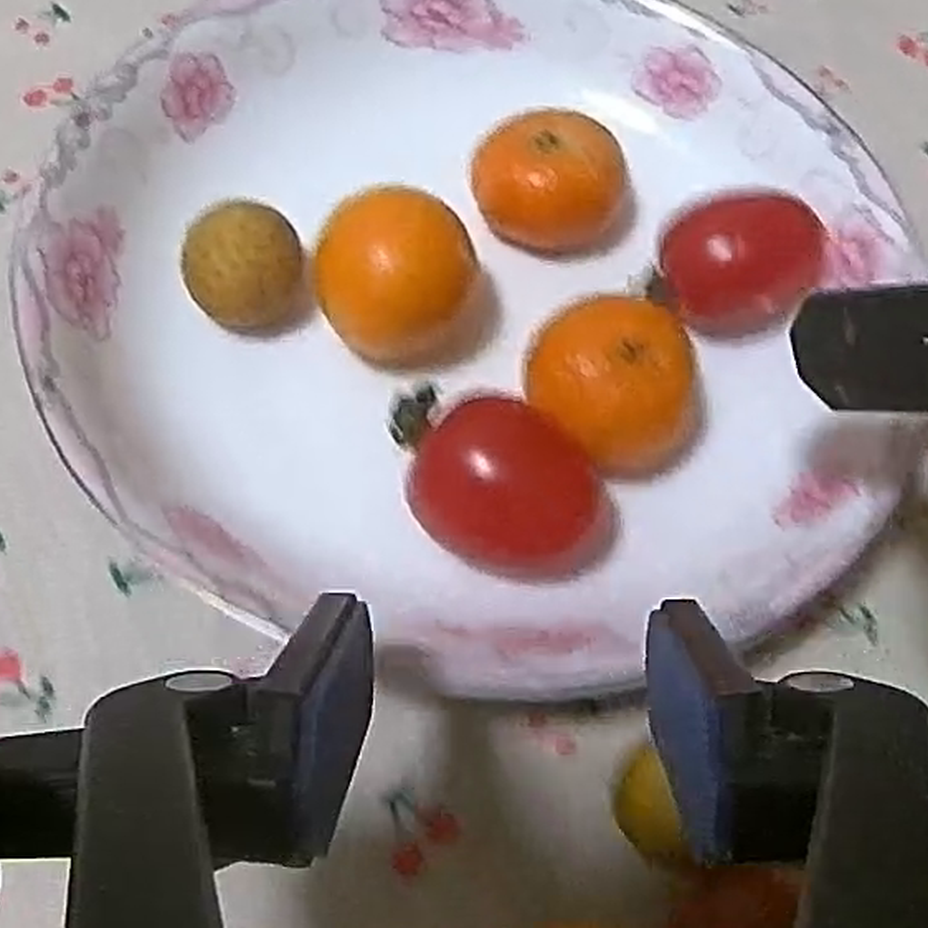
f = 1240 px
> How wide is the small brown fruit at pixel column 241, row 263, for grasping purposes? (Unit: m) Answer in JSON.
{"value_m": 0.026}
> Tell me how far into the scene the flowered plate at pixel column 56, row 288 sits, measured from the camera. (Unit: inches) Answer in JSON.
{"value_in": 9.0}
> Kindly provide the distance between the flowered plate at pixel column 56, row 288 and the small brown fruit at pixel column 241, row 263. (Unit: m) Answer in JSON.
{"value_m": 0.038}
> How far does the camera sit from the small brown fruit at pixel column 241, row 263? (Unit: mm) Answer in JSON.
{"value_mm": 243}
